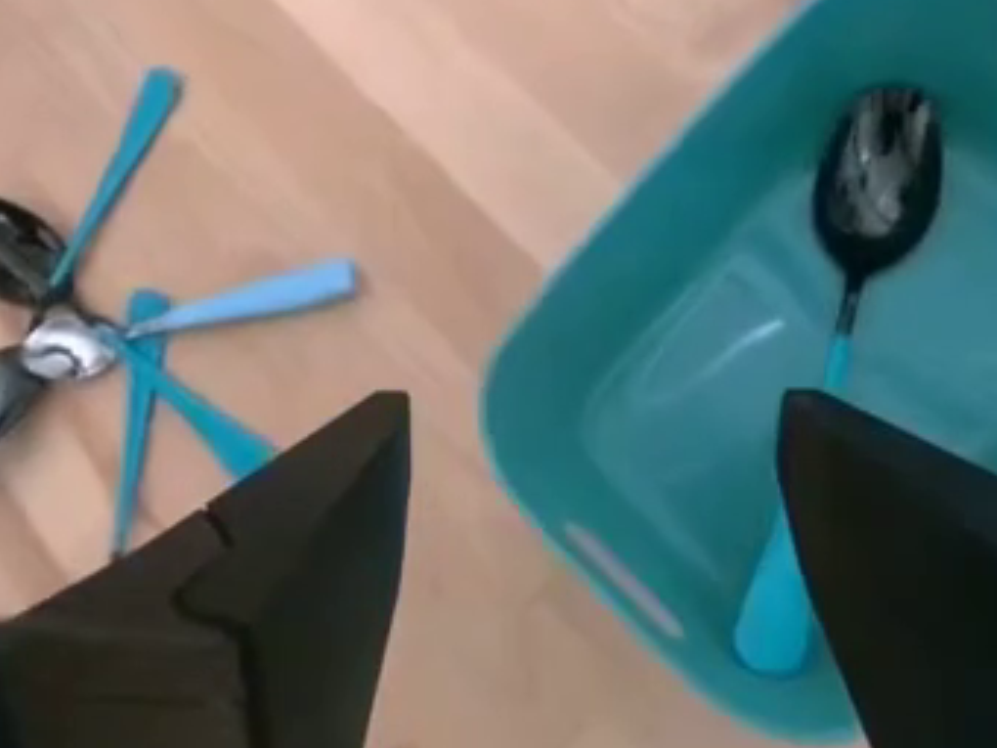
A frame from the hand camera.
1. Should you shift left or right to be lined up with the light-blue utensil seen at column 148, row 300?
Left, that's it.
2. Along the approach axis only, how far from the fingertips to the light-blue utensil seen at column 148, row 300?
That'd be 28.9 centimetres.
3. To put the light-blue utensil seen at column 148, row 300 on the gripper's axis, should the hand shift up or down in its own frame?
Move down.
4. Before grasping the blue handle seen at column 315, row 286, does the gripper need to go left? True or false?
true
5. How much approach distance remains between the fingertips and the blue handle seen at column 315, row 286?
The blue handle seen at column 315, row 286: 26.7 centimetres.
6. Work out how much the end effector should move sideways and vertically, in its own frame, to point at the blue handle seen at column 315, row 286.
It's 8.7 centimetres to the left and 8.9 centimetres down in the gripper's frame.
